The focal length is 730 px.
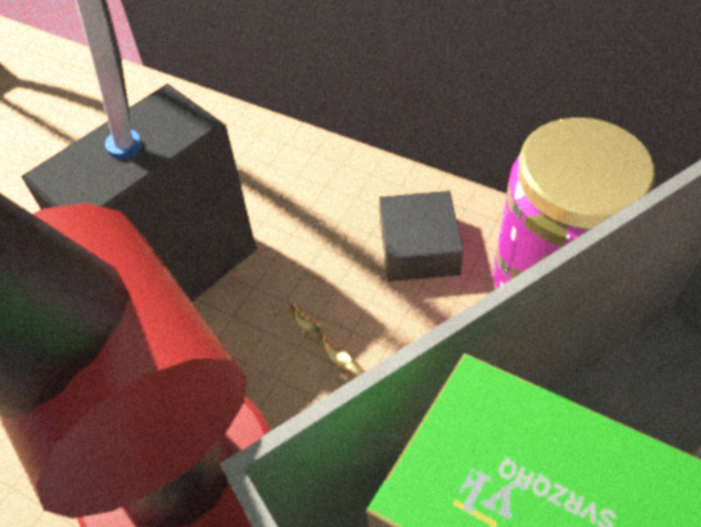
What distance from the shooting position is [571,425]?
0.23m

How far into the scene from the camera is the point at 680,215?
34.9 centimetres

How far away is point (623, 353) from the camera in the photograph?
461mm

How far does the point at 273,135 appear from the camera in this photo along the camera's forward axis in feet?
1.94

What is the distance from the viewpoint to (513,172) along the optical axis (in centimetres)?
42.5

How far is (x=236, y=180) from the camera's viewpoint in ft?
1.50

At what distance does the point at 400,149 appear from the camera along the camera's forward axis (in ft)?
2.92

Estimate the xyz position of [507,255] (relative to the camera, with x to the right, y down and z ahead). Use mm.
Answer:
(98, -5, 452)

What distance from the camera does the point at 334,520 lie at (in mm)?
363

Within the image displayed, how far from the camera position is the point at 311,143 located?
58.3 centimetres
